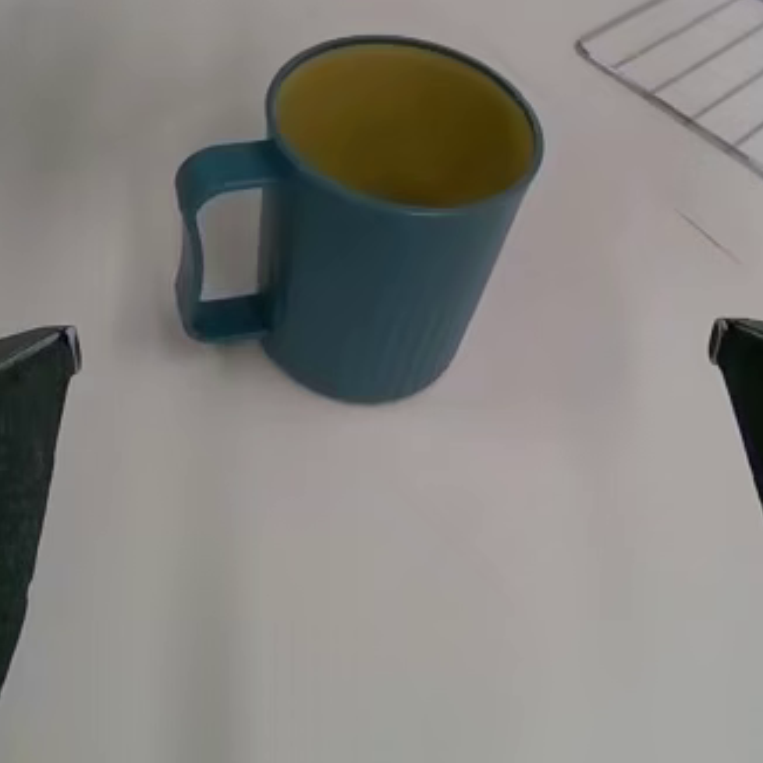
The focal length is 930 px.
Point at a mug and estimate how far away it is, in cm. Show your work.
Position in the image: (399, 160)
Edges: (274, 358), (416, 39)
Size in pixels = sqrt((416 - 274)**2 + (358 - 39)**2) = 349 px
Physical size ~ 11.3 cm
Distance = focal length * physical size / size in pixels = 930 * 11.3 / 349 = 30.1 cm
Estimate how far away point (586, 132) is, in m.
0.43
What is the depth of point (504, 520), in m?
0.29
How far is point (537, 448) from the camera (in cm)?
31.0
